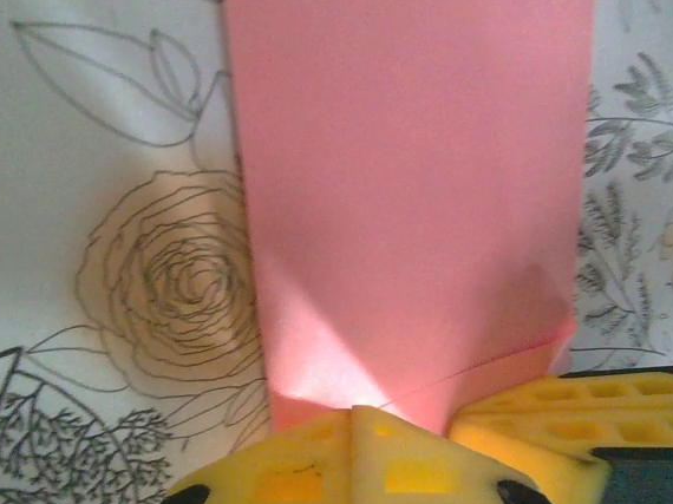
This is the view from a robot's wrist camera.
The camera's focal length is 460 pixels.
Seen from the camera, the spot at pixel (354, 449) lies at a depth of 2.8 inches.
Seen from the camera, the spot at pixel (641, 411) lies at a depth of 4.1 inches.
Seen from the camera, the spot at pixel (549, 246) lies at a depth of 5.0 inches.
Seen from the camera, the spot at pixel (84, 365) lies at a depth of 2.9 inches.
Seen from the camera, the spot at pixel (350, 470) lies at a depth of 2.6 inches.
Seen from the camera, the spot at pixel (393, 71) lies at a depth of 3.6 inches.
